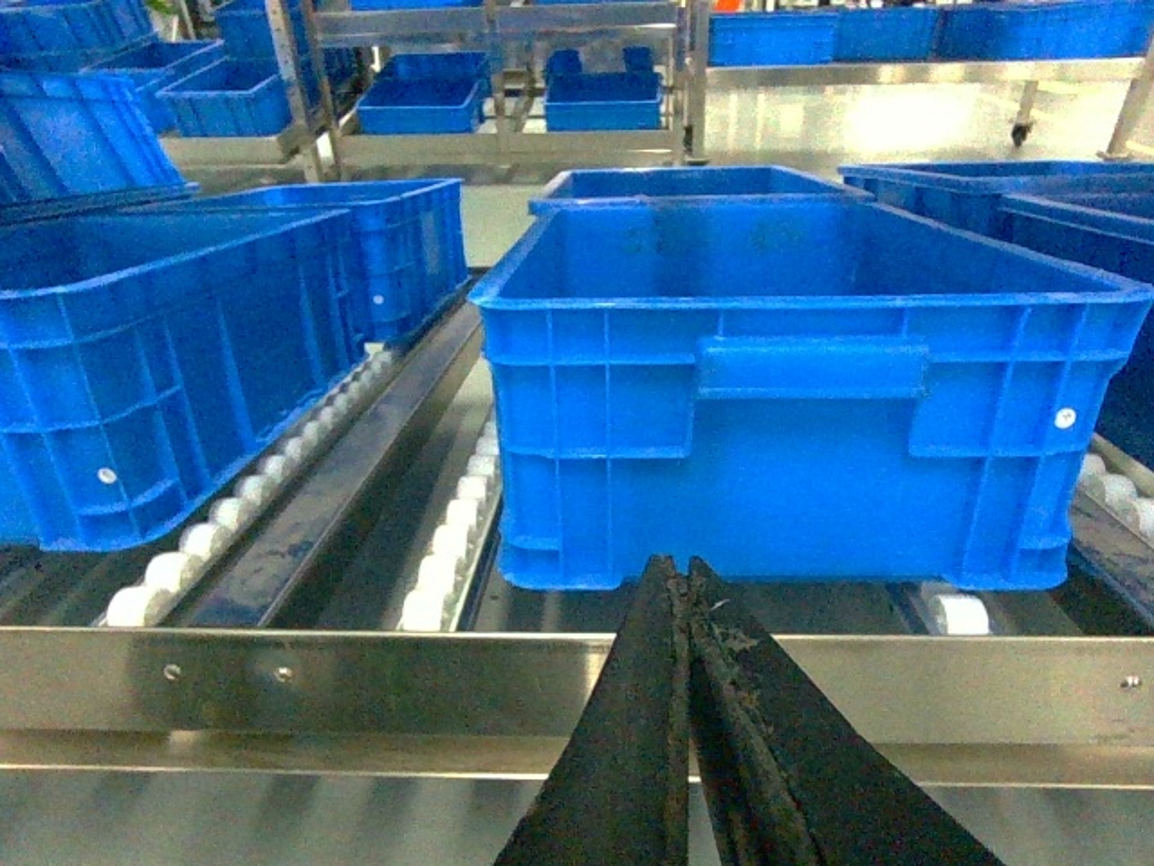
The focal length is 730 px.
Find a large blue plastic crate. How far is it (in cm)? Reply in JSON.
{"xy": [956, 193], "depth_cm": 79.6}
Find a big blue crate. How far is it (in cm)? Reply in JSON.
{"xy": [803, 388], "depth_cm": 34.0}
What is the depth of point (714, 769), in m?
0.069
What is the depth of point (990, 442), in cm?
36.1
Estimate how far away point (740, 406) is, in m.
0.359
